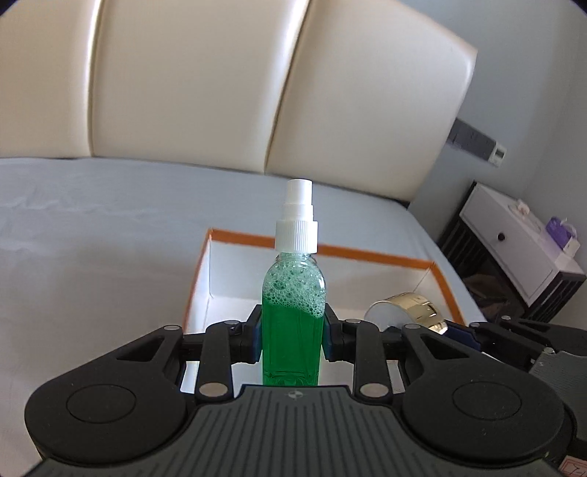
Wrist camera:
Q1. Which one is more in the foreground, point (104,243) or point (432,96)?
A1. Point (104,243) is the nearer one.

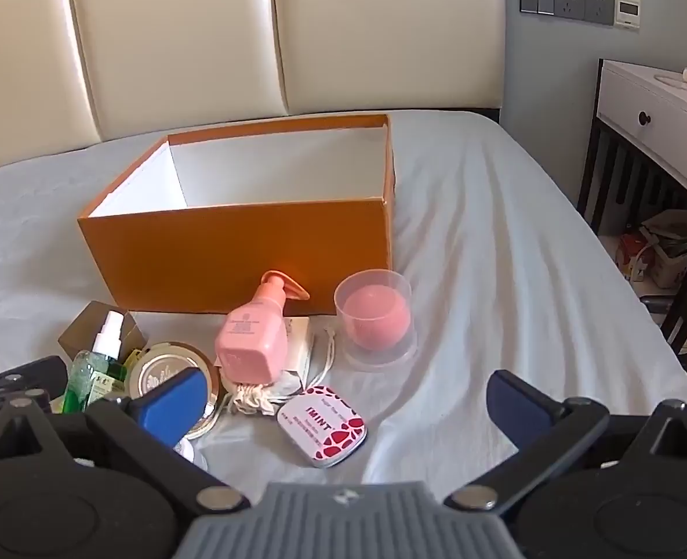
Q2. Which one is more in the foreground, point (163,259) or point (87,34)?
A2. Point (163,259) is the nearer one.

